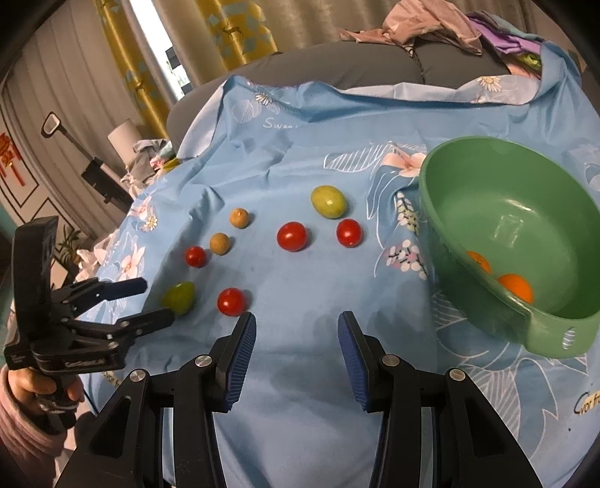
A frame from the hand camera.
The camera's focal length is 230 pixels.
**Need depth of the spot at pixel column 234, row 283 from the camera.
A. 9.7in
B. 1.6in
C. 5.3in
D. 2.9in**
A

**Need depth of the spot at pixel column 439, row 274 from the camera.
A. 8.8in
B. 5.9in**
B

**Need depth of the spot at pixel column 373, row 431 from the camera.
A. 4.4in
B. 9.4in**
A

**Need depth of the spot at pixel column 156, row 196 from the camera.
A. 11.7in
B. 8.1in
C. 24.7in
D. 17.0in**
D

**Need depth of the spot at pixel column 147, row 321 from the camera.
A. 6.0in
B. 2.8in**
A

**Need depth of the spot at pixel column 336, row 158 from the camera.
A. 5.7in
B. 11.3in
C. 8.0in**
B

